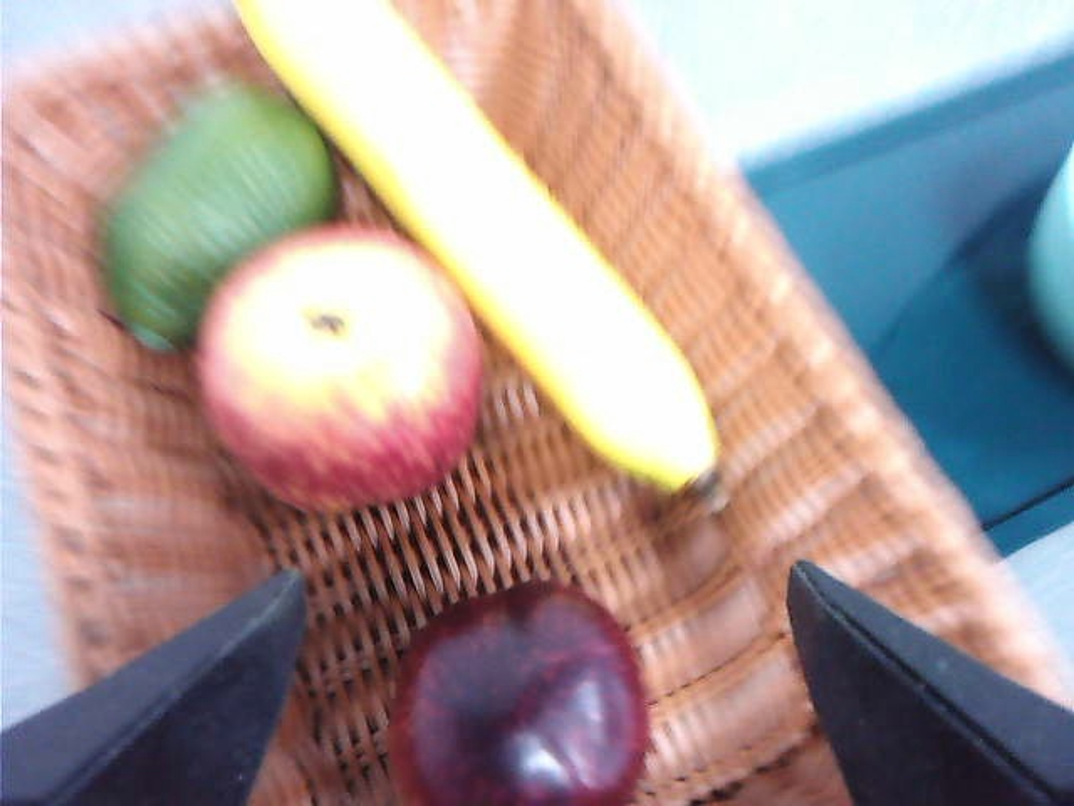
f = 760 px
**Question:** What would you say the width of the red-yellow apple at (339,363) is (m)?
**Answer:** 0.067 meters.

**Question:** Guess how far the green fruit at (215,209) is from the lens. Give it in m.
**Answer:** 0.207 meters.

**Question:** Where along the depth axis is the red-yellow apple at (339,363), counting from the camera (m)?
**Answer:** 0.174 meters.

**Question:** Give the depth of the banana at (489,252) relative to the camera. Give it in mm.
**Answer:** 213 millimeters.

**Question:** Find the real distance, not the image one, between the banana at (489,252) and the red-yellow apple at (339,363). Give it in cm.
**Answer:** 6.0 centimeters.

